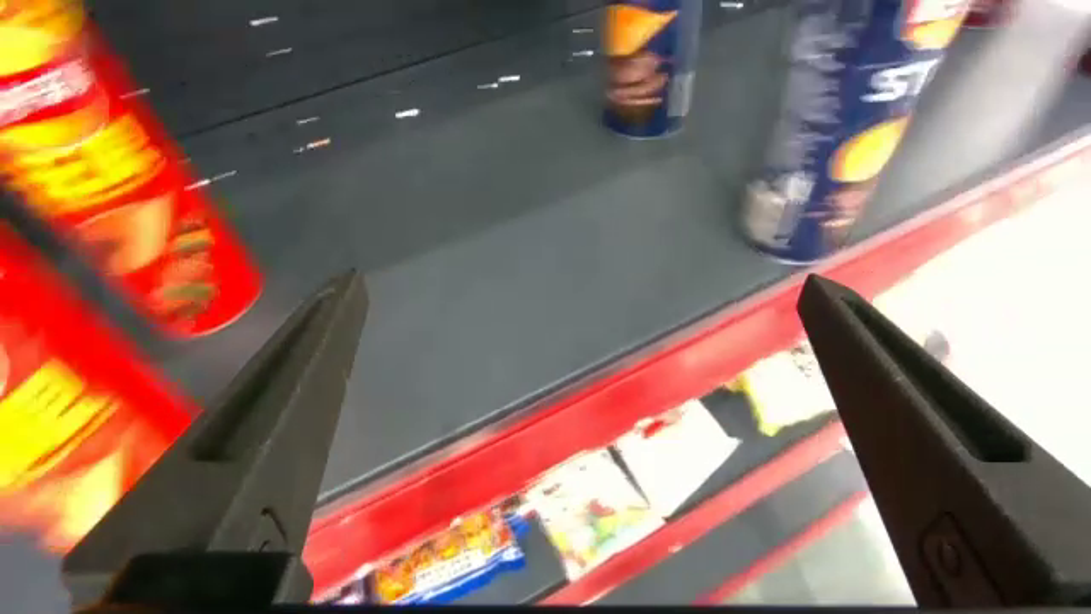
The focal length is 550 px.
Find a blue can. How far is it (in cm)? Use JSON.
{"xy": [870, 43], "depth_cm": 24.4}
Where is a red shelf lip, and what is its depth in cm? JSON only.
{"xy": [486, 468], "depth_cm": 29.1}
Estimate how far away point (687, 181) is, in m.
0.403
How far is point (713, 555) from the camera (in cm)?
101.5
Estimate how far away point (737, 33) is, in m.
0.542
